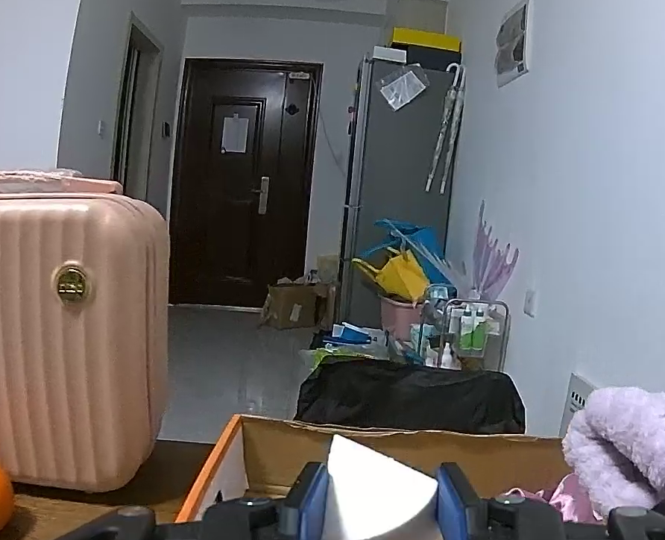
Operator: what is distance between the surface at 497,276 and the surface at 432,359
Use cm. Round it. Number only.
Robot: 42
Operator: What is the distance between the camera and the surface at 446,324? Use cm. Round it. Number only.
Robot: 197
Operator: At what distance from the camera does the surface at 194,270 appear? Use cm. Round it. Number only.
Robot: 467
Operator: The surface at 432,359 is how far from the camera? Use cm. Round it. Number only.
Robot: 213
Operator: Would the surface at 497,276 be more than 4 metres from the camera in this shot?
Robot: no
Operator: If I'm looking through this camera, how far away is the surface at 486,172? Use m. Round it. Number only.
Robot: 2.40
